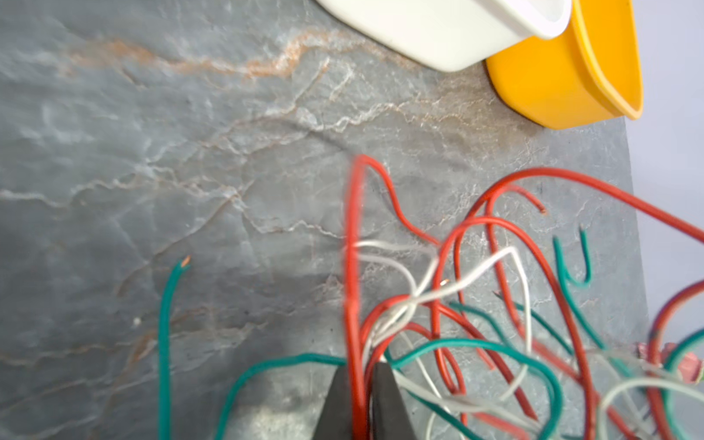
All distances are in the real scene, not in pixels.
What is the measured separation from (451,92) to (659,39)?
1.938 feet

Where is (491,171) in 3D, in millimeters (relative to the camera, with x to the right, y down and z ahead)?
(106, -34, 221)

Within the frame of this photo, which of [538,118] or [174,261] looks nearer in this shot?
[174,261]

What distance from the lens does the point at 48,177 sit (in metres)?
0.084

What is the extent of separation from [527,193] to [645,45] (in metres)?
0.528

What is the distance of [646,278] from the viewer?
0.459 metres

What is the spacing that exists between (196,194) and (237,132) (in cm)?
2.8

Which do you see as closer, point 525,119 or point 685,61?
point 525,119

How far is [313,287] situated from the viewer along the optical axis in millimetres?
127

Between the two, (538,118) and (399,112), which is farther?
(538,118)

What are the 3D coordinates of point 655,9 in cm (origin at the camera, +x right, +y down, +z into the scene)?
(53.5, -34.7, 50.4)

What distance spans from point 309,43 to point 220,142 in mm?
64

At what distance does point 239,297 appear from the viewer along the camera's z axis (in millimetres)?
110

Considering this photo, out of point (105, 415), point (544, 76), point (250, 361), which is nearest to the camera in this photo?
point (105, 415)

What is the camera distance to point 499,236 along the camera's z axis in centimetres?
22.1

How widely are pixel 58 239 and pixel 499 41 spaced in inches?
7.54

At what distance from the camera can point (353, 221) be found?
138 millimetres

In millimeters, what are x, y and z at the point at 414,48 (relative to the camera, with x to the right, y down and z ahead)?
(34, -87, 158)

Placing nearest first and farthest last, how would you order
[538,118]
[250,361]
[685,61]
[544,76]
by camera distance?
[250,361] < [544,76] < [538,118] < [685,61]

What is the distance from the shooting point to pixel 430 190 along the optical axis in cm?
17.7

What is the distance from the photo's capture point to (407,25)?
0.456ft

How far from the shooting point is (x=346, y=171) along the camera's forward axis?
14.3 centimetres

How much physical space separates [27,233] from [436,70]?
207 mm
